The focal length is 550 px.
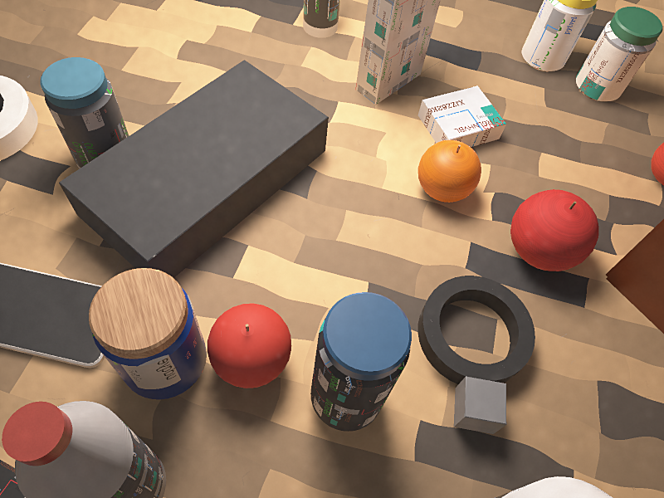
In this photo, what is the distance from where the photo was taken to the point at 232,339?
0.45m

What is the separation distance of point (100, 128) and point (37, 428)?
339 mm

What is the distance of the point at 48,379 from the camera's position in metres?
0.48

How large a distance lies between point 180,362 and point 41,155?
1.100 ft

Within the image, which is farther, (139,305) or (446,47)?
(446,47)

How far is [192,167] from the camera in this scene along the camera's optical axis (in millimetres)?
549

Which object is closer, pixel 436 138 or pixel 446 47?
pixel 436 138

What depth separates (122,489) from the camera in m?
0.35

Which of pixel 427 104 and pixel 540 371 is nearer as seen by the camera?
pixel 540 371

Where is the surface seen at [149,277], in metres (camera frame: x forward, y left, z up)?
(0.420, 0.140, -0.022)

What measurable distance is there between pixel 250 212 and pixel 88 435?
0.32 metres

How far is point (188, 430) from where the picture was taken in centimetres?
47.2

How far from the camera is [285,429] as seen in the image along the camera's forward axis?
1.570ft

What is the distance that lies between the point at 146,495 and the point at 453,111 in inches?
20.30

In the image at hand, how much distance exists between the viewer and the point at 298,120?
1.943ft

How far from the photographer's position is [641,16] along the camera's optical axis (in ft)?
2.15

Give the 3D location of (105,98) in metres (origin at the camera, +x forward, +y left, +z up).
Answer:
(0.525, 0.217, 0.145)
